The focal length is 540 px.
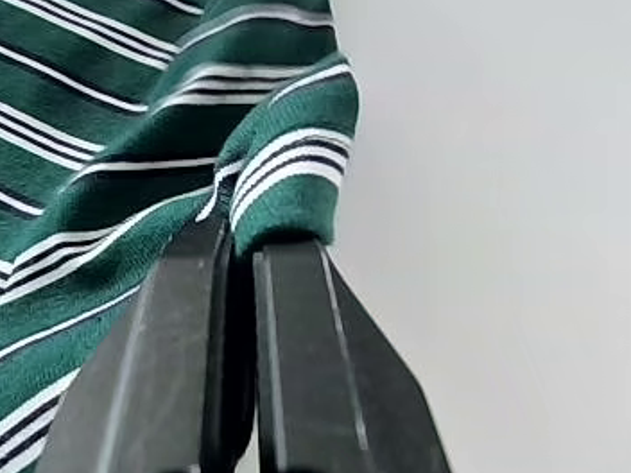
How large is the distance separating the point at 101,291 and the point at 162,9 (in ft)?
0.286

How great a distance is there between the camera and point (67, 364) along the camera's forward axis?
0.110 meters

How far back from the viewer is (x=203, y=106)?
13.3 cm

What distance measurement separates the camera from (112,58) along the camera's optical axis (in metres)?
0.149

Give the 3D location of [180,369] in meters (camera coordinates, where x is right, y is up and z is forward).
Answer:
(-0.015, -0.015, 0.061)

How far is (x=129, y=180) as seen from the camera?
131 millimetres

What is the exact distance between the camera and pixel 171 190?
0.427 ft

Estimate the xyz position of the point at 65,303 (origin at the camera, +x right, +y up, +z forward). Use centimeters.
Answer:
(-5.7, -1.6, 12.0)

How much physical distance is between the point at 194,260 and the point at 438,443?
36mm

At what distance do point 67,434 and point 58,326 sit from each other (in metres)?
0.065

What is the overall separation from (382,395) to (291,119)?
0.064 metres

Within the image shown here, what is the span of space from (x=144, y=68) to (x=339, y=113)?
0.216 ft

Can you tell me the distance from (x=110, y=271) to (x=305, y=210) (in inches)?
2.45

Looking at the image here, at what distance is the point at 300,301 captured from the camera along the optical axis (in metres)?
0.069

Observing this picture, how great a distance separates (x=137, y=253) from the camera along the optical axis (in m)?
0.122

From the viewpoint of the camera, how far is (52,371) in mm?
110

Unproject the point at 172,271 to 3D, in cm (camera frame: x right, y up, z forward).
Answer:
(-1.9, -0.5, 7.2)

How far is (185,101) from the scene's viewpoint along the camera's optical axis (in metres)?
0.133
